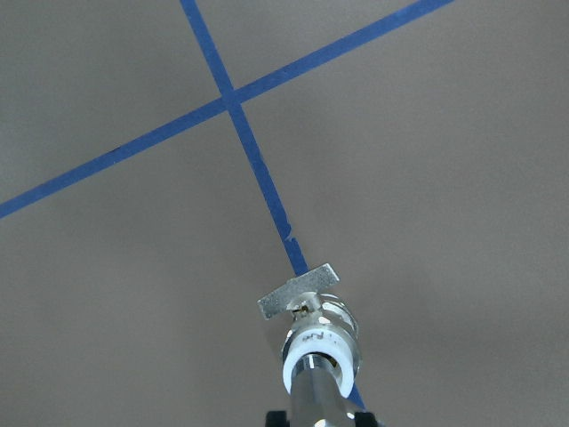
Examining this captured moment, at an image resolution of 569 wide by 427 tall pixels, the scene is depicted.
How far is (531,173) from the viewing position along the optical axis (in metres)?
0.263

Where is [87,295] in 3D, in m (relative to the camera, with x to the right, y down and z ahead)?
(-0.151, 0.065, 0.315)

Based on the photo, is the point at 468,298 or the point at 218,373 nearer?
the point at 468,298

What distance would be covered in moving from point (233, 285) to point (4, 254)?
0.187m

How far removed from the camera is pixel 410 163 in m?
0.274

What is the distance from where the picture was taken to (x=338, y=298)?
27.6 cm

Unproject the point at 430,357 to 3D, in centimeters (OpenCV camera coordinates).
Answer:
(10.0, 9.9, 28.0)

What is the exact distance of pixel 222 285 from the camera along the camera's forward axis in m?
0.298

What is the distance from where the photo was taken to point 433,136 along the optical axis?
271mm

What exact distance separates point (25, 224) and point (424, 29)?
324 millimetres

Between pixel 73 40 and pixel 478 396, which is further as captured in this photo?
pixel 73 40

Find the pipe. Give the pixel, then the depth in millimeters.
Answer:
(313, 392), 158 millimeters

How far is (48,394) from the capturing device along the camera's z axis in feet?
1.067

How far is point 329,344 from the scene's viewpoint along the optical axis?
7.83 inches

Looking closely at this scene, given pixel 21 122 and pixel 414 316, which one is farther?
pixel 21 122

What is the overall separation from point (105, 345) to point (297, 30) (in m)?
0.272

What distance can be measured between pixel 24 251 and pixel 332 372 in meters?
0.265

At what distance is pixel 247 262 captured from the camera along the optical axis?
0.966 feet
